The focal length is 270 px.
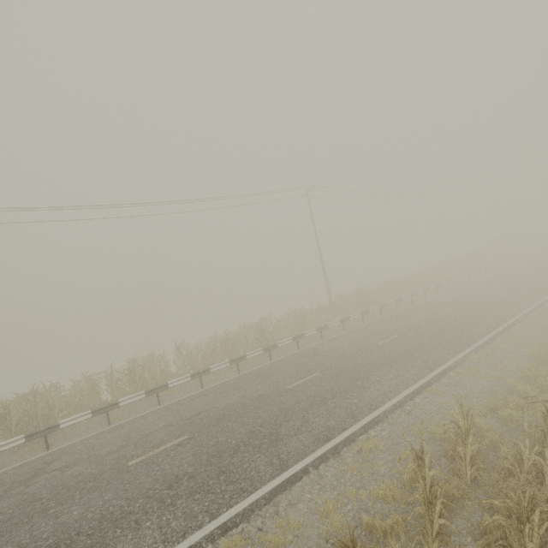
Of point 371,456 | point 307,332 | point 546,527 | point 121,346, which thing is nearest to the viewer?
point 546,527

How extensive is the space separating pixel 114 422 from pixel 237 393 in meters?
5.38

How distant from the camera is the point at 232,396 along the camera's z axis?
11484 mm

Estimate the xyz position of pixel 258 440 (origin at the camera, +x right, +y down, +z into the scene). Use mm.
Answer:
(-476, 5000, 8227)

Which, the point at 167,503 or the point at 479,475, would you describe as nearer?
the point at 479,475

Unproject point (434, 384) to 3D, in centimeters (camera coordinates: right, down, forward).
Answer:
(580, 400, 989)

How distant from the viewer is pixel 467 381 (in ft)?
32.0

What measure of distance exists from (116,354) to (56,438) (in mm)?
19013

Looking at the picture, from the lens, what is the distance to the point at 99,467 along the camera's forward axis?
8312mm

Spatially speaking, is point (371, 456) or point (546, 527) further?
point (371, 456)

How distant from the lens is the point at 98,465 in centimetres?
841

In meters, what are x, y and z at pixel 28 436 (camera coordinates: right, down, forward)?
(-8.91, 5.89, 9.95)

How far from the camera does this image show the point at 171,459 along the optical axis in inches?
316

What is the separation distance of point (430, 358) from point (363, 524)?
824cm

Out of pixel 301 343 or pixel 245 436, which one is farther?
pixel 301 343

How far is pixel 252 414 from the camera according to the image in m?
9.68

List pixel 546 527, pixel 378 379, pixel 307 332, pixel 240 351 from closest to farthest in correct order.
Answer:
1. pixel 546 527
2. pixel 378 379
3. pixel 307 332
4. pixel 240 351

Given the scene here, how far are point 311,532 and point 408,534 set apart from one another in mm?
1798

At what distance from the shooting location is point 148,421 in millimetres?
10711

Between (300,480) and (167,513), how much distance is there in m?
3.12
